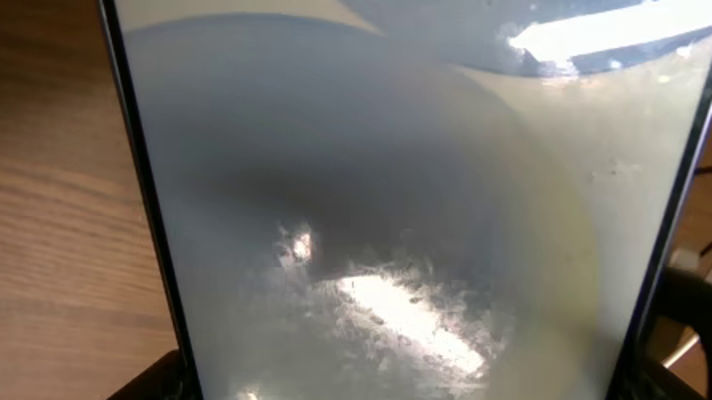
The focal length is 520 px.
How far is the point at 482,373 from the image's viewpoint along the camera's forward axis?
0.271 ft

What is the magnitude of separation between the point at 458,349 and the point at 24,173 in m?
0.221

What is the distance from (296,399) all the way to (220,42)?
0.058 meters

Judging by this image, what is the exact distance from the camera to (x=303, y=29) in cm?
6.0

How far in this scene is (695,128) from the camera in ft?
0.207

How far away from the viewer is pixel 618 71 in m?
0.061

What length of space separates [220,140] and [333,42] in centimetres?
1.9

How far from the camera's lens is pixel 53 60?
0.699 feet

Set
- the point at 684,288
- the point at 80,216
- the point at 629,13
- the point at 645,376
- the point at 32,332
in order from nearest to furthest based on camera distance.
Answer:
the point at 629,13 → the point at 645,376 → the point at 684,288 → the point at 80,216 → the point at 32,332

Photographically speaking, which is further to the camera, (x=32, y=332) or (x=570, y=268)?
(x=32, y=332)

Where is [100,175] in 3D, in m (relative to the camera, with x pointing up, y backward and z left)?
(0.011, -0.242, 0.115)

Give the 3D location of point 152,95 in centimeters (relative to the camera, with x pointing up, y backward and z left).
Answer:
(1.3, -6.5, 2.5)

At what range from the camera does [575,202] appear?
0.226ft

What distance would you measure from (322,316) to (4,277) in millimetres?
235

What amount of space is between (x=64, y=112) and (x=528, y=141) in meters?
0.216

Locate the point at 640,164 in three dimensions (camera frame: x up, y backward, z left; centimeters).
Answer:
(0.5, -6.6, -3.7)

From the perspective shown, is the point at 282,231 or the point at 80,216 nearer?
the point at 282,231

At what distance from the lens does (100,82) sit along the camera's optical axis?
22.3cm

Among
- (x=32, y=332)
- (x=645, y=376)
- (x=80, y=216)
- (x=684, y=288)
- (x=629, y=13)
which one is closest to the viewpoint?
(x=629, y=13)

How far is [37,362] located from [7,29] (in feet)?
0.564

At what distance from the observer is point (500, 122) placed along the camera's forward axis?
0.065m

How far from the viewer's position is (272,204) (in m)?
0.071
